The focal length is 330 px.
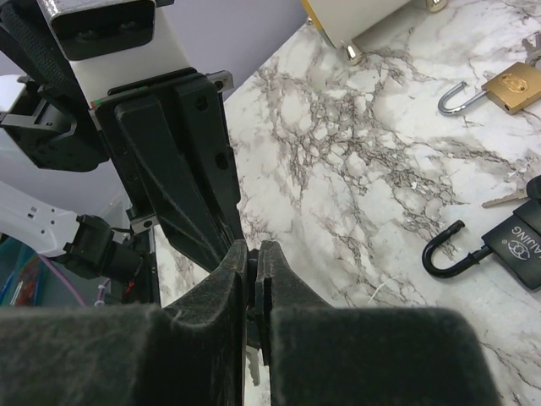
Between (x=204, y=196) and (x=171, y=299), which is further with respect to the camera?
(x=171, y=299)

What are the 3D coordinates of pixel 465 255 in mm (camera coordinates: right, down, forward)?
(173, 45, 295)

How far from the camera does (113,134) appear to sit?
0.171 m

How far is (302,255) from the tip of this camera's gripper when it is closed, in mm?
262

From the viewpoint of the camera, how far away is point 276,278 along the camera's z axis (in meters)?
0.095

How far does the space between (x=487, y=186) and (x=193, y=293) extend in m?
0.319

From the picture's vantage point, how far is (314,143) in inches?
19.02

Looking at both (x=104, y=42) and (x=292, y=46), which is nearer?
(x=104, y=42)

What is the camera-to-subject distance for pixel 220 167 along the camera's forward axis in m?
0.189

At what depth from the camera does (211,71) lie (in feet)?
2.305

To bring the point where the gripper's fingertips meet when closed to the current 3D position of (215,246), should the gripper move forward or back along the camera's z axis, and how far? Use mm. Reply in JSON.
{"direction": "forward", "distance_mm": 33}

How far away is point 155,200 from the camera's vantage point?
0.199m

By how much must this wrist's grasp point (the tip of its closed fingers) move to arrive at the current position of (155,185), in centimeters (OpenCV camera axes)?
(-6.0, -2.9, 4.3)

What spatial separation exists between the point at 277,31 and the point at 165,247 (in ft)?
1.604

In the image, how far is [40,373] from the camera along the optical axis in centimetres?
3.0

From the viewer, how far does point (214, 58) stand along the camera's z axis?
0.687 meters

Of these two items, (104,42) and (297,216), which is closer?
(104,42)

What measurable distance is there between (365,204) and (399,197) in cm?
3.8

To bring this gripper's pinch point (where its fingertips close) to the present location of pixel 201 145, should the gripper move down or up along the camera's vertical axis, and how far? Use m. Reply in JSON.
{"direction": "up", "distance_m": 0.050}

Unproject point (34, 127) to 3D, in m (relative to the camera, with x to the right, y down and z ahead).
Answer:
(-0.184, -0.060, 0.254)

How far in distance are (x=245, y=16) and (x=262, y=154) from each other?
12.21 inches

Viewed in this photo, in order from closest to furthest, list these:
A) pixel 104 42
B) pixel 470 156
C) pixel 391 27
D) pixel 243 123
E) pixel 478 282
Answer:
pixel 104 42 → pixel 478 282 → pixel 470 156 → pixel 391 27 → pixel 243 123

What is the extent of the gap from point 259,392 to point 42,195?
0.708 m

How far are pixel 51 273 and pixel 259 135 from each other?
64.8cm

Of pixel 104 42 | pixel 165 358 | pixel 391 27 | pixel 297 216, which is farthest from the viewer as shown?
pixel 391 27

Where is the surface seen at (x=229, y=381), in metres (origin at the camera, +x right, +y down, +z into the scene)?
(-0.008, 0.035, 0.065)

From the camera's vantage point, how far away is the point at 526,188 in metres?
0.290
